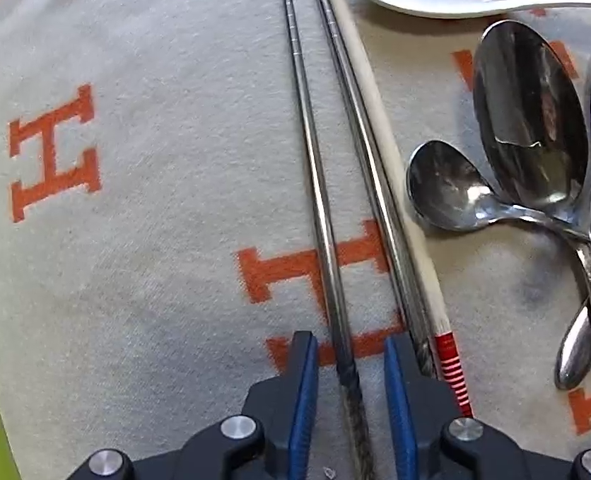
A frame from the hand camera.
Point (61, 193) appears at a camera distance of 14.4 cm.
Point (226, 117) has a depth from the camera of 13.8 cm.
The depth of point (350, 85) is 13.3 cm.
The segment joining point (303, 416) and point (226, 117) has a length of 9.6 cm.
